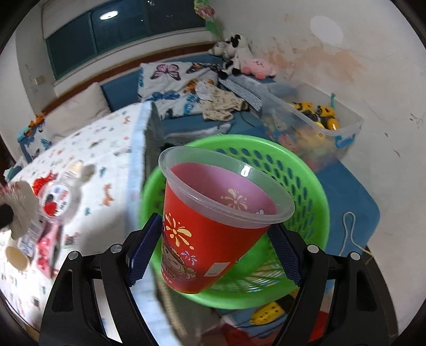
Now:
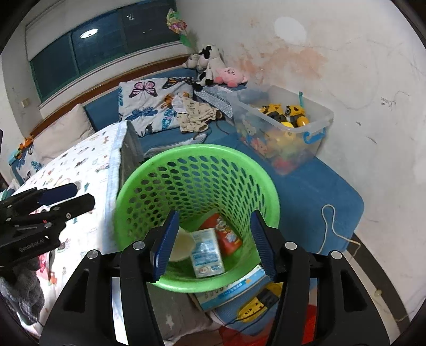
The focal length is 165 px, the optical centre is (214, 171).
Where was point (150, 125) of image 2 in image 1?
[170, 109]
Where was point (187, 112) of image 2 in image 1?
[211, 99]
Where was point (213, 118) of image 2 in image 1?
[238, 108]
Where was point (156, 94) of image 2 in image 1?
[179, 78]
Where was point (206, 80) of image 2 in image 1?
[233, 69]
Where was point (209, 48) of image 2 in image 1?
[238, 37]
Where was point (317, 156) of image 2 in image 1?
[341, 161]
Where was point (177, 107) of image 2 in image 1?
[201, 93]
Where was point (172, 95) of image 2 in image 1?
[196, 81]
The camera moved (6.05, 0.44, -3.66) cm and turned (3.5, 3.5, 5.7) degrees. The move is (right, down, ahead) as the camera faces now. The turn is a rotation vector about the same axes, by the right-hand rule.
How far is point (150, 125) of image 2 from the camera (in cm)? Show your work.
Same point in image 1: (170, 109)
Lens distortion: too large to triangulate
Depth by eye ≈ 105.0 cm
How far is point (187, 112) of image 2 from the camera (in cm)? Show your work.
Same point in image 1: (211, 99)
Lens distortion: too large to triangulate
Depth by eye ≈ 104.7 cm
